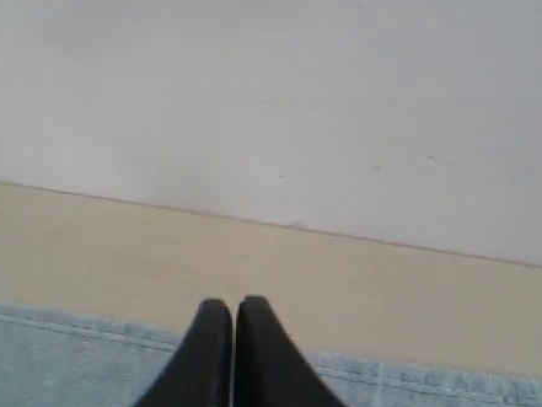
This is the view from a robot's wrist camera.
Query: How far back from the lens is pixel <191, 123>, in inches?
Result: Estimated at 24 in.
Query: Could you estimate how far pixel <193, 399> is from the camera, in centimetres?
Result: It's about 8 cm away.
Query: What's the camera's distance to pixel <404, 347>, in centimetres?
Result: I'd say 53 cm.
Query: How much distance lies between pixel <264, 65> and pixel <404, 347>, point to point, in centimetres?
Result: Best guess: 27 cm.
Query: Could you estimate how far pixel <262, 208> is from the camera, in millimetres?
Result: Approximately 658 mm.
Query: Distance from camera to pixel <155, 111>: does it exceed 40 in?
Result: no
